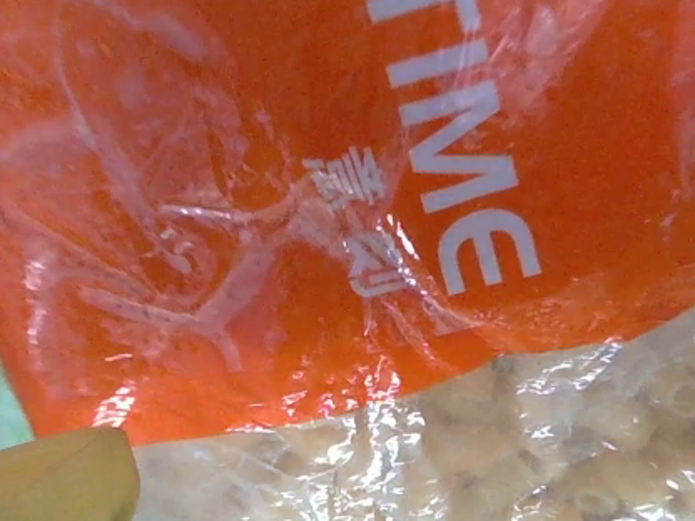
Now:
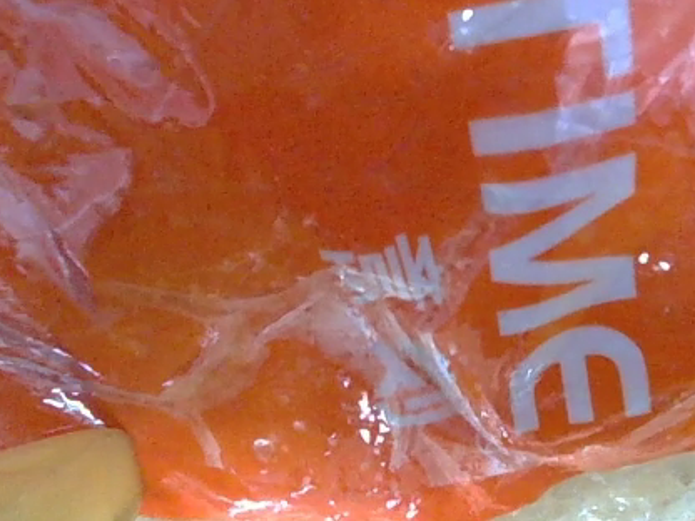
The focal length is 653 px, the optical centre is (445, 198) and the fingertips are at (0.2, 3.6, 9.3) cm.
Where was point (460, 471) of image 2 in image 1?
[414, 332]
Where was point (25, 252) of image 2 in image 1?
[117, 193]
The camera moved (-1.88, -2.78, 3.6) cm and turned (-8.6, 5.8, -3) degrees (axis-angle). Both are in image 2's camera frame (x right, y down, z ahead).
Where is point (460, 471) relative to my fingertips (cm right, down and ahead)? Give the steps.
Match in image 1: (414, 332)
Lens distortion: small
Corrected for the turn = (414, 332) rotated by (8.6, -5.8, 3) degrees = (344, 229)
Disparity in y = 229 - 471 = -242 px
Pixels from centre = 229 - 198 = 31 px
Depth = (focal length * move down - pixels from centre * move ahead) / disparity = (653 * (-2.78) - 31 * 3.6) / (-242) = (-1815.34 - 111.6) / (-242) = -1926.94 / (-242) = 8.0 cm
Right of the camera = (x - centre x) * depth / focal length = (460 - 445) * 8.0 / 653 = 0.2 cm
Down from the camera = (y - centre y) * depth / focal length = (471 - 198) * 8.0 / 653 = 3.3 cm
From the fingertips = (right, down, depth) - fingertips = (0.2, 3.3, 8.0) - (0.2, 3.6, 9.3) = (0.0, -0.3, -1.3) cm
Between the fingers? yes
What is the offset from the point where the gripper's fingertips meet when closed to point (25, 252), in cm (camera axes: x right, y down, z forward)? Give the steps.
Match in image 1: (117, 193)
Lens distortion: small
Corrected for the turn = (117, 193) rotated by (8.6, -5.8, 3) degrees = (27, 70)
Disparity in y = 70 - 252 = -182 px
Pixels from centre = 70 - 198 = -128 px
Depth = (focal length * move down - pixels from centre * move ahead) / disparity = (653 * (-2.78) - (-128) * 3.6) / (-182) = (-1815.34 - (-460.8)) / (-182) = -1354.54 / (-182) = 7.4 cm
Right of the camera = (x - centre x) * depth / focal length = (25 - 445) * 7.4 / 653 = -4.8 cm
Down from the camera = (y - centre y) * depth / focal length = (252 - 198) * 7.4 / 653 = 0.6 cm
From the fingertips = (right, down, depth) - fingertips = (-4.8, 0.6, 7.4) - (0.2, 3.6, 9.3) = (-5.0, -3.0, -1.9) cm
Between the fingers? no
